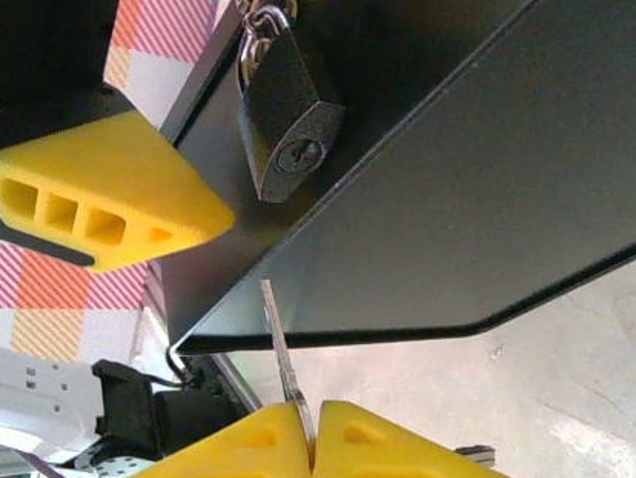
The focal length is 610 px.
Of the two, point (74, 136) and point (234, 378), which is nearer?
point (74, 136)

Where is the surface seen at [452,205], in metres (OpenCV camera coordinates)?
(0.036, -0.009, 0.161)

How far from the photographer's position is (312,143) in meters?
0.136

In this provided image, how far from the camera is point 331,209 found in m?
0.145

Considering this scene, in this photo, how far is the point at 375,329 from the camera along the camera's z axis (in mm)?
259

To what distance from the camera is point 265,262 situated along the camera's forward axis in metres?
0.164

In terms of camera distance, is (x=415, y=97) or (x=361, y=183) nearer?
(x=415, y=97)

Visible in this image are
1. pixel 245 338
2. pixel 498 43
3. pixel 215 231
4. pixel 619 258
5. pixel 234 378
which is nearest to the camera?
pixel 498 43

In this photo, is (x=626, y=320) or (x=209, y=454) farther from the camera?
(x=626, y=320)

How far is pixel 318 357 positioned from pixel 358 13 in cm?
35.4

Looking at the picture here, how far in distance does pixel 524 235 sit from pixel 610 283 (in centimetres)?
9.3

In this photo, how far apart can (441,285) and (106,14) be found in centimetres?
14.9

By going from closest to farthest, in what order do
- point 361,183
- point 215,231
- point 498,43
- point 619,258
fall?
point 498,43 → point 361,183 → point 215,231 → point 619,258

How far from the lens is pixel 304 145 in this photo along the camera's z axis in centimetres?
13.6

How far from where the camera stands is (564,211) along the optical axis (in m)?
0.188

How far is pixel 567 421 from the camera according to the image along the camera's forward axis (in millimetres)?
281

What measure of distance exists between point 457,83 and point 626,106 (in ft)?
0.164

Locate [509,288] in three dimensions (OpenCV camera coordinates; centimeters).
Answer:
(8.0, 2.0, 25.4)

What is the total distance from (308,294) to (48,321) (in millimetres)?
695

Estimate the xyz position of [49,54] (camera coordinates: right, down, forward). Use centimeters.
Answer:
(-8.0, -5.5, 17.6)

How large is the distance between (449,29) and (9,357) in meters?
0.415

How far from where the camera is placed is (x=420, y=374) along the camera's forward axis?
1.195ft

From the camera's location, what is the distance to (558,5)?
0.322 feet
